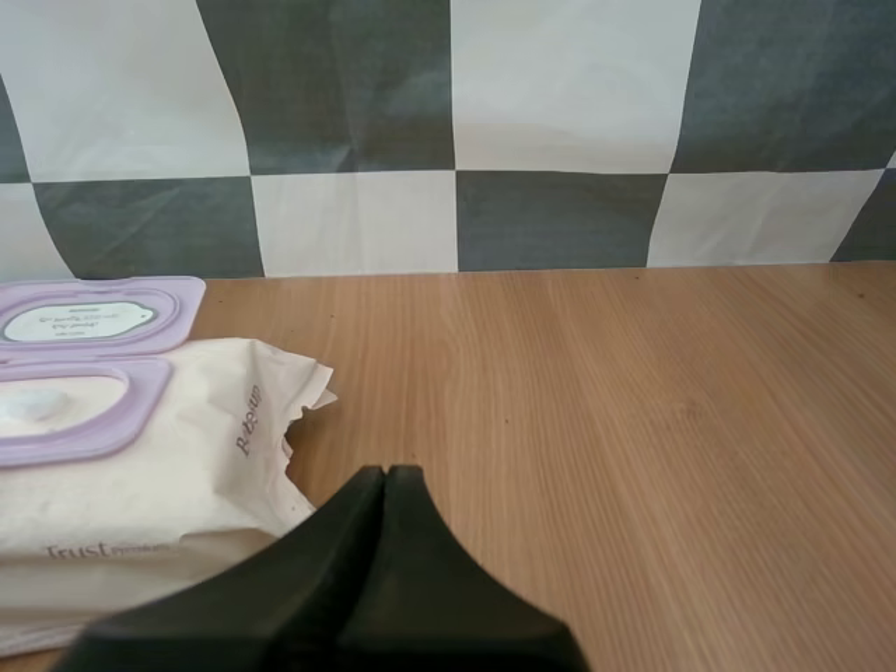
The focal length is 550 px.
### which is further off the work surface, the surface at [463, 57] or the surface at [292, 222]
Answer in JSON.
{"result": "surface at [463, 57]"}

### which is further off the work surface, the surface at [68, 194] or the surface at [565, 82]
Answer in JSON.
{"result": "surface at [565, 82]"}

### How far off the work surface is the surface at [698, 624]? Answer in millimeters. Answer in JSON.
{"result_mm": 0}

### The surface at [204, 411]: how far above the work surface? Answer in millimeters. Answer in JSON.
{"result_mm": 66}

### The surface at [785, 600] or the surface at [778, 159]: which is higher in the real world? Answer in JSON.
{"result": "surface at [778, 159]"}

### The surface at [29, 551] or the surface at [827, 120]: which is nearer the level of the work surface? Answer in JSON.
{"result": "surface at [29, 551]"}

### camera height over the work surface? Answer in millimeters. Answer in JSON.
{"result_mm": 213}

